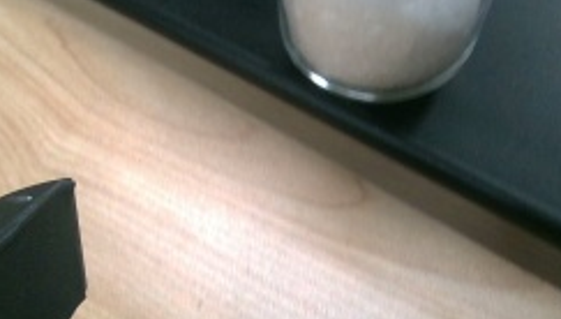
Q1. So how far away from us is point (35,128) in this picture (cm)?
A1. 16.7cm

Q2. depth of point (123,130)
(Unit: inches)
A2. 6.5in

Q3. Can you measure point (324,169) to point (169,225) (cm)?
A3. 4.9cm

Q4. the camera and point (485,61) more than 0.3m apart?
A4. No

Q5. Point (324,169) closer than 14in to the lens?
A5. Yes

